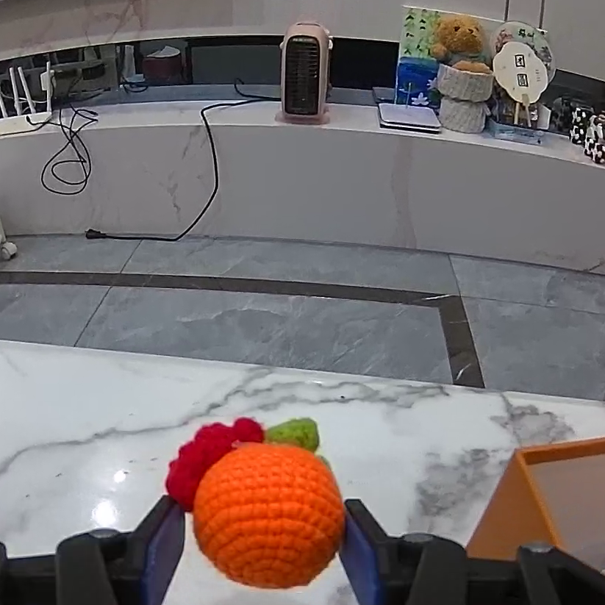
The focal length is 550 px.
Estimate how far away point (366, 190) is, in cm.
123.8
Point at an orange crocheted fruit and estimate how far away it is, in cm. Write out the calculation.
Pixel: (270, 514)
Endpoints: (193, 512), (344, 518)
Apparent size = sqrt((344 - 193)**2 + (518 - 512)**2) = 151 px
True size ~ 3.5 cm
Distance from the camera = focal length * true size / apparent size = 550 * 3.5 / 151 = 12.7 cm
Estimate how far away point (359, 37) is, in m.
1.214
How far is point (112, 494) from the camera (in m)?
0.301
